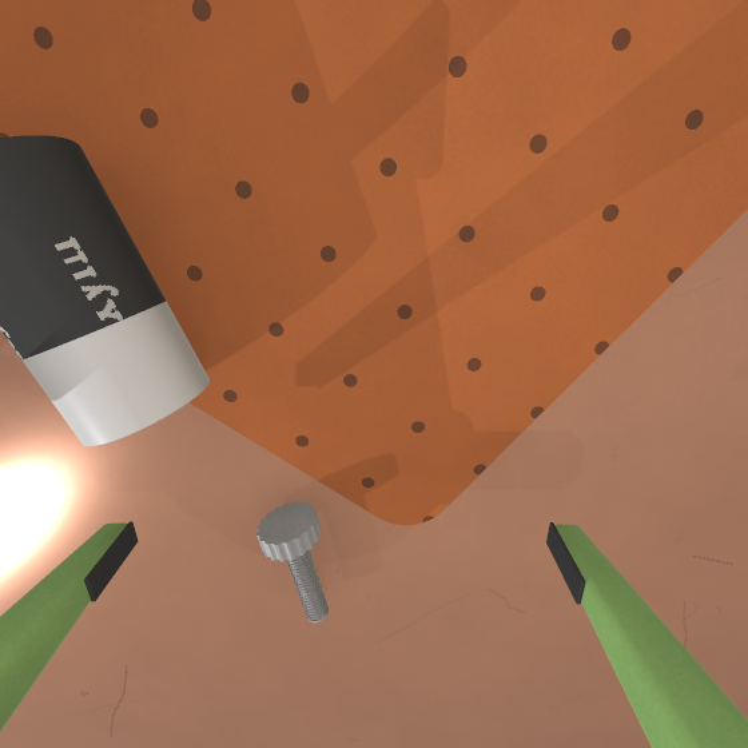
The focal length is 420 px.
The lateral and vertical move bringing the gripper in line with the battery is 5.1 cm to the left and 6.1 cm up.
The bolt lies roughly 2.4 cm from the fingertips.
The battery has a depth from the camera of 8.6 cm.
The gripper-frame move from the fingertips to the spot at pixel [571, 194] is 5.8 cm to the right, 8.1 cm up and 3.0 cm forward.
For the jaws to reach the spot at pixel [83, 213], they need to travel 5.1 cm to the left, 7.7 cm up and 0.6 cm forward.
